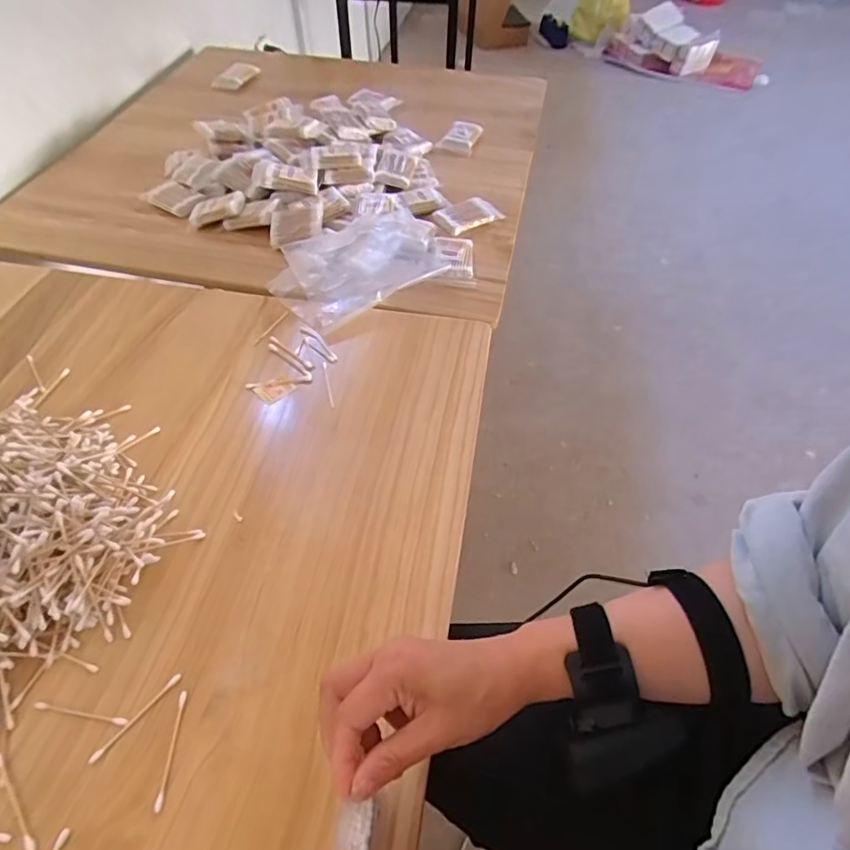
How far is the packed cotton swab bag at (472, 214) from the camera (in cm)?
79.8
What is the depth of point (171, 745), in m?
0.364
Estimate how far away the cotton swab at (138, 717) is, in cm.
37.9
